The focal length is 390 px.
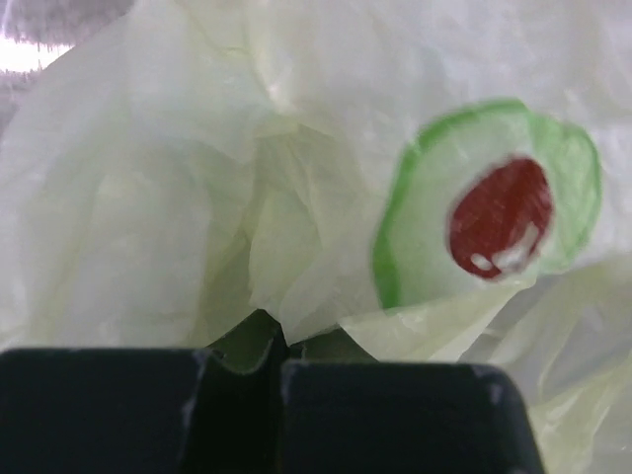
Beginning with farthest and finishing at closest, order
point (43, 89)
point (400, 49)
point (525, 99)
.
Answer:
point (525, 99) > point (400, 49) > point (43, 89)

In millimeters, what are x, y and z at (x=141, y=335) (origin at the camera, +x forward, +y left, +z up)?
(150, 68, -37)

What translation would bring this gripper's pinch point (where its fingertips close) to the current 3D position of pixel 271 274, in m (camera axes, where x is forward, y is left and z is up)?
(0.010, 0.012, 0.003)

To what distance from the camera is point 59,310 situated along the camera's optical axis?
0.144 metres

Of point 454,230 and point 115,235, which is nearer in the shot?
point 115,235

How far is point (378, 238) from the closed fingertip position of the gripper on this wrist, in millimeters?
49

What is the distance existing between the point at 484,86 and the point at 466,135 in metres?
0.030

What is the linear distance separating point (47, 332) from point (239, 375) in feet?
0.449

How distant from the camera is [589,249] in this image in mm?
234

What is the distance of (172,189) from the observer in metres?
0.158

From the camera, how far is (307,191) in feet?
0.555

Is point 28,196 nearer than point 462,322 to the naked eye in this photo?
Yes

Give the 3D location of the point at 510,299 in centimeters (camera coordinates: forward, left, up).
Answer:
(21.7, -11.1, -3.4)

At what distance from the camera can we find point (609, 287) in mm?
238

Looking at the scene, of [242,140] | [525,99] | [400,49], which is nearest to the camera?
[242,140]

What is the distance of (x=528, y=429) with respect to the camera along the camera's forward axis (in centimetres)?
3.1

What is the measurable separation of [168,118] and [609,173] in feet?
0.839

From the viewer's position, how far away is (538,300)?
232 millimetres

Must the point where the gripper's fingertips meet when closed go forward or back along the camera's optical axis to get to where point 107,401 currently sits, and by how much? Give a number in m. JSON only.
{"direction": "back", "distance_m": 0.118}

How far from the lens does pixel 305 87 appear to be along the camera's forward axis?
0.557 ft

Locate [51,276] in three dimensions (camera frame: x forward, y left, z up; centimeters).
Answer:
(14.3, 9.8, -1.4)

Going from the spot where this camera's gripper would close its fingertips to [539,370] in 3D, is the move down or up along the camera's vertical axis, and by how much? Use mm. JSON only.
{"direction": "down", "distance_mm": 62}

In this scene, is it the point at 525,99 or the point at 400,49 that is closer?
the point at 400,49

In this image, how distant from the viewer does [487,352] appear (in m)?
0.219

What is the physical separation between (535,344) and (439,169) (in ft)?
0.420

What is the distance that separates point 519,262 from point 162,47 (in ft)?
0.679

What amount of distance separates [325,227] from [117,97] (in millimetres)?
95
